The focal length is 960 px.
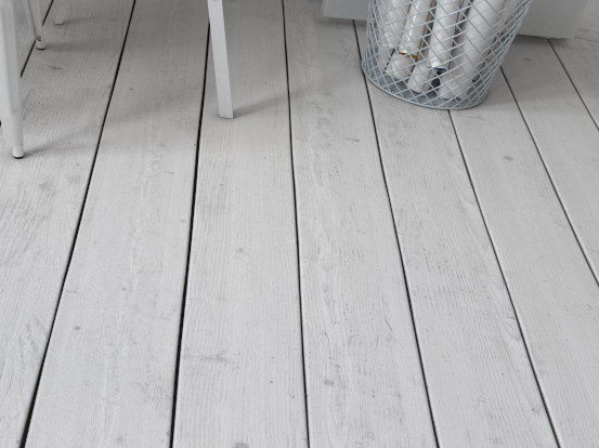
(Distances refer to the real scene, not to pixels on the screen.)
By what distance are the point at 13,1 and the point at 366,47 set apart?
33.1 inches

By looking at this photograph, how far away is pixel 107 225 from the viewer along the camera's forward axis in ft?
4.96

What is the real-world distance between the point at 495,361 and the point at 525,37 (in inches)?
49.0

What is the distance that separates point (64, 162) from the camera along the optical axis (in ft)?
5.33

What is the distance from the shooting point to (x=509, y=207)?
177cm

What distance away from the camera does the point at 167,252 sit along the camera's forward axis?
4.87 ft

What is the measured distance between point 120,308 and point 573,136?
3.66 ft

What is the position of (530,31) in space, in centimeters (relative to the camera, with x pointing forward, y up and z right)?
(237, 48, 58)

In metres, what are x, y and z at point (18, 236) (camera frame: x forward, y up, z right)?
(1.45, -0.02, -0.42)

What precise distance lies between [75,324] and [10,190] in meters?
0.32

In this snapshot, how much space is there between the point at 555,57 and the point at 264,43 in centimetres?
75

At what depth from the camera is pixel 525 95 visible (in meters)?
2.16

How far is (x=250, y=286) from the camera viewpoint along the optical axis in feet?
4.79

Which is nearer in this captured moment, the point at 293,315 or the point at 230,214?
the point at 293,315

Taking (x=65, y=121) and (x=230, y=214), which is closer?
(x=230, y=214)

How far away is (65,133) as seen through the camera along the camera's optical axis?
1694 millimetres

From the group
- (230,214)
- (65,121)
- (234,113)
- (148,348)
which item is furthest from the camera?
(234,113)

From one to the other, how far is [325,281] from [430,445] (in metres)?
0.33

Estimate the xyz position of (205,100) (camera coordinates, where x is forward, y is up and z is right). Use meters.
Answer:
(1.87, 0.24, -0.18)

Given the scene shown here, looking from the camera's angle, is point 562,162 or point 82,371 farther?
point 562,162

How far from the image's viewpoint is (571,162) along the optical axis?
195cm

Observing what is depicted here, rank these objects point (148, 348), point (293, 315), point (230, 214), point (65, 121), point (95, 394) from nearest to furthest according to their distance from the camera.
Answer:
point (95, 394)
point (148, 348)
point (293, 315)
point (230, 214)
point (65, 121)

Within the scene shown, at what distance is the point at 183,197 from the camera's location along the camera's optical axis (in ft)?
5.27
